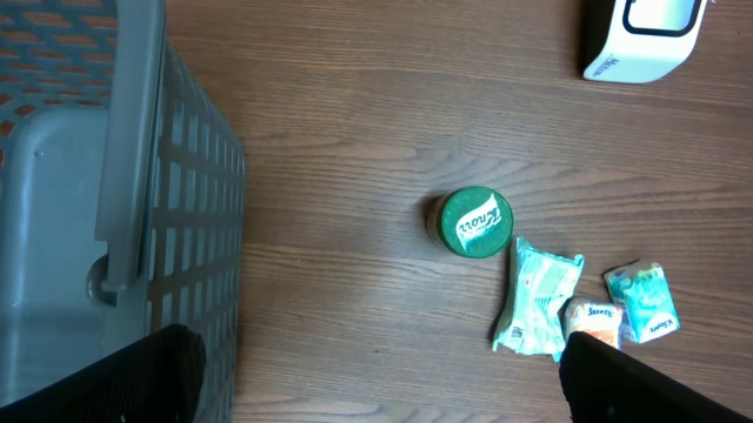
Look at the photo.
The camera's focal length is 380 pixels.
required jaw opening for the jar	0.07 m.
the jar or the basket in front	The basket.
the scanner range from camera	0.37 m.
